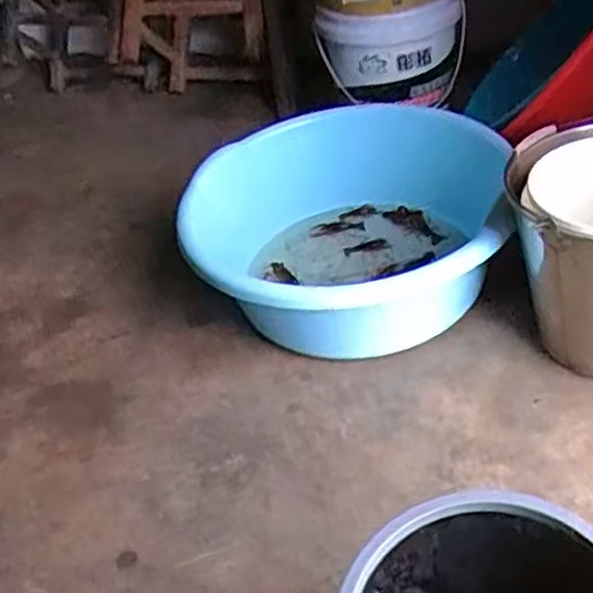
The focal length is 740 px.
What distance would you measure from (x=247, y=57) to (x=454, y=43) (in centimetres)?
54.1

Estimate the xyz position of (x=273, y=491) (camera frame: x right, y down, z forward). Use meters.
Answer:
(-0.032, 0.271, 1.025)

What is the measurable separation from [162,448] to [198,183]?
467 mm

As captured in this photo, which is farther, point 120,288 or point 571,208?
point 120,288

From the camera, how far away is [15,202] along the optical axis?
5.076ft

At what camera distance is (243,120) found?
193.5cm

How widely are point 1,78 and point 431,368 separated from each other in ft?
4.256

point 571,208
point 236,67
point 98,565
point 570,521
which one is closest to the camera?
point 570,521

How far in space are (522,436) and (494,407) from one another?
0.062 meters

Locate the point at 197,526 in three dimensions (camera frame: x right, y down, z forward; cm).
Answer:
(-13.3, 31.1, 100.3)

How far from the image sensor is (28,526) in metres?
1.012

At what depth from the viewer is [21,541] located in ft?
3.299

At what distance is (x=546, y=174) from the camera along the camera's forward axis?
1064 mm

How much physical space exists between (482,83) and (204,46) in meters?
0.669

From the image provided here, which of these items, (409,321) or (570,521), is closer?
(570,521)

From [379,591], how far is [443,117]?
0.899 meters

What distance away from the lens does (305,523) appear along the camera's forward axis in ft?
3.232

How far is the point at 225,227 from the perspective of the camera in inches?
56.06

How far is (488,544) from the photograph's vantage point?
730 mm

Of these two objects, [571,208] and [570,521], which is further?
[571,208]

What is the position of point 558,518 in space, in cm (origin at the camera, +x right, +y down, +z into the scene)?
(23.5, 20.0, 64.4)

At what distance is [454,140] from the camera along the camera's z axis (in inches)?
53.20

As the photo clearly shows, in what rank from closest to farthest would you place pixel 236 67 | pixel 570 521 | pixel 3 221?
1. pixel 570 521
2. pixel 3 221
3. pixel 236 67
